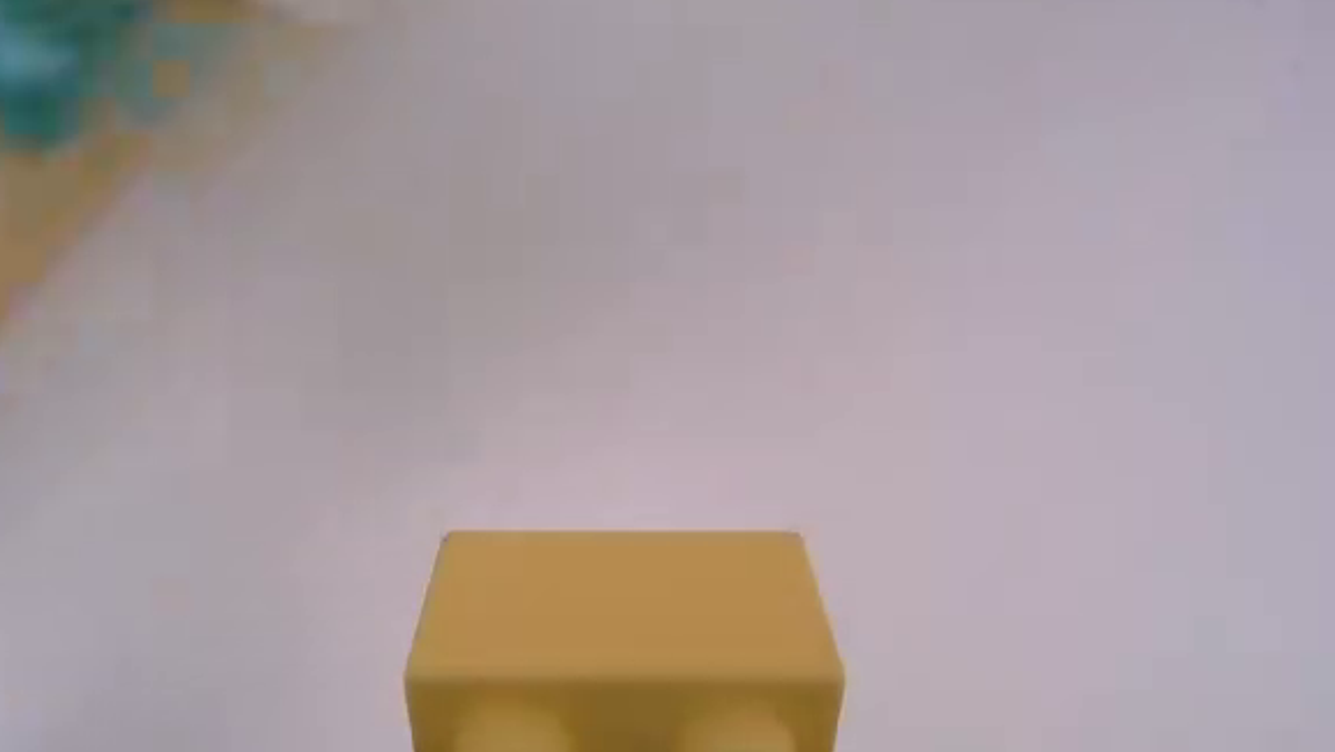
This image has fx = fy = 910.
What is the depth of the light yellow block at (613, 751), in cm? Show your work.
Real size ≈ 3.1 cm
Endpoints: (417, 751), (831, 751)
Size in pixels = 831 − 417 = 414 px
Depth = focal length × real size / size in pixels = 910 × 3.1 / 414 = 6.8 cm
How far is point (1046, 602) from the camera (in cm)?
30.1
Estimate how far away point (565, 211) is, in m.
0.230
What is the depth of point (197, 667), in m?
0.232
